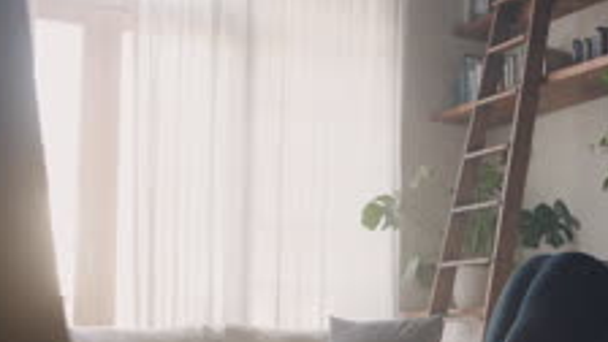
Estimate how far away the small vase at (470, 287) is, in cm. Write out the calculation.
Edge pixels: (470, 263), (470, 310)
Physical size ≈ 20.1 cm
Size in the image = 310 - 263 = 47 px
Focal length ≈ 1130 px
Depth = focal length · physical size / size in the image = 1130 · 20.1 / 47 = 483.3 cm
